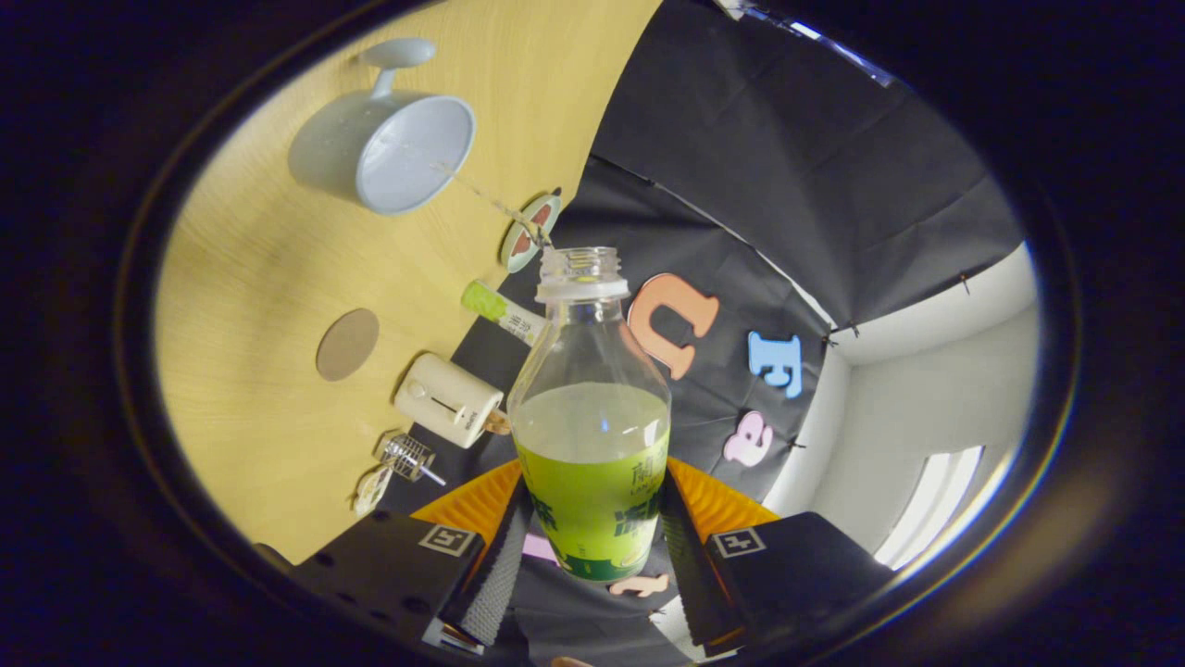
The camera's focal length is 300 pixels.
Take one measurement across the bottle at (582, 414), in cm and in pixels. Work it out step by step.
Real size ≈ 6.0 cm
Edges: (509, 414), (669, 414)
Size in the image = 669 − 509 = 160 px
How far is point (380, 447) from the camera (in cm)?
46.8
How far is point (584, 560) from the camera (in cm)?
11.3
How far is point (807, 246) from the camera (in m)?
0.865
